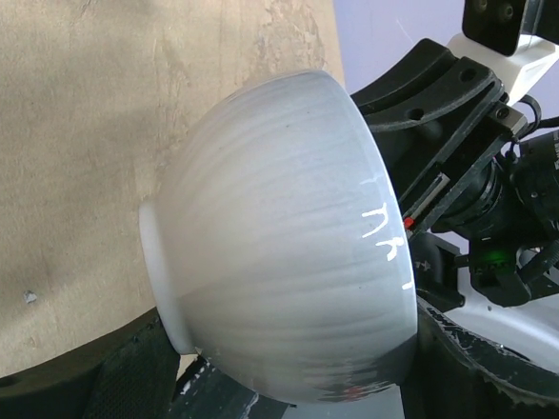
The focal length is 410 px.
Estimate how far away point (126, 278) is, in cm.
22.8
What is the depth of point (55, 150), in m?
0.192
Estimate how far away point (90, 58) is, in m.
0.211
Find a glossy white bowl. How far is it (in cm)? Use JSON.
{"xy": [275, 247], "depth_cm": 9.7}
